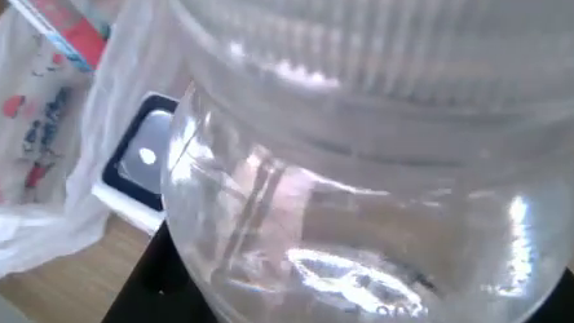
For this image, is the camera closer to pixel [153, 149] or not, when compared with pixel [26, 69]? yes
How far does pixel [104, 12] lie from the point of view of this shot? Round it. approximately 49 cm
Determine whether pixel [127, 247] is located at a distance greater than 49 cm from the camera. no
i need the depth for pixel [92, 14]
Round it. approximately 47 cm
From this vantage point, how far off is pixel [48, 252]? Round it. approximately 39 cm
